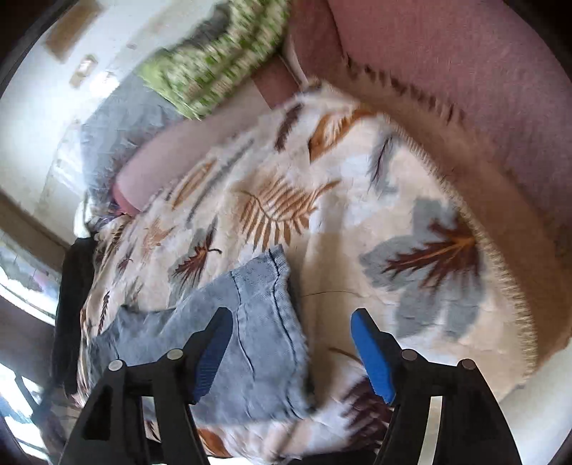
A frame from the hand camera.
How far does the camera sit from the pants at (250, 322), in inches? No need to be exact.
9 inches
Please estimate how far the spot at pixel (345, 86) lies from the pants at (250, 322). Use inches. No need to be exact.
22 inches
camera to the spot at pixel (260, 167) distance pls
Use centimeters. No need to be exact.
38 centimeters
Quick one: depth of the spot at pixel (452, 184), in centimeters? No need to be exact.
19 centimeters
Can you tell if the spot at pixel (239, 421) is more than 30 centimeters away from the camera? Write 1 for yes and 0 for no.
0
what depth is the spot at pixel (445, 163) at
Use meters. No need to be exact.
0.21 meters
